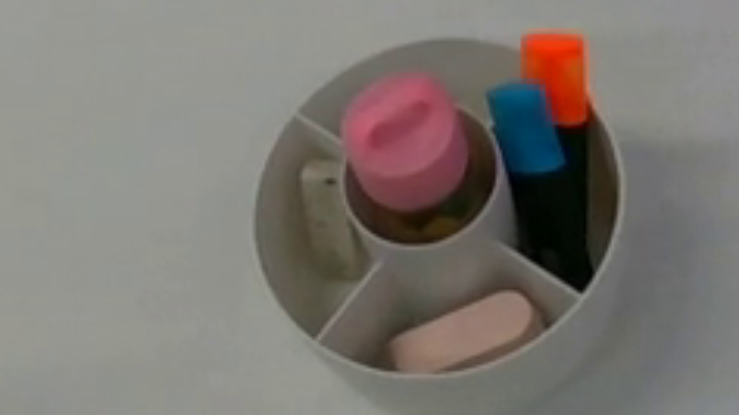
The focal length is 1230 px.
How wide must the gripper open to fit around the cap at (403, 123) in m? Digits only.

0.040

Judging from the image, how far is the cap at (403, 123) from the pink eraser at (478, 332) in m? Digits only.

0.101

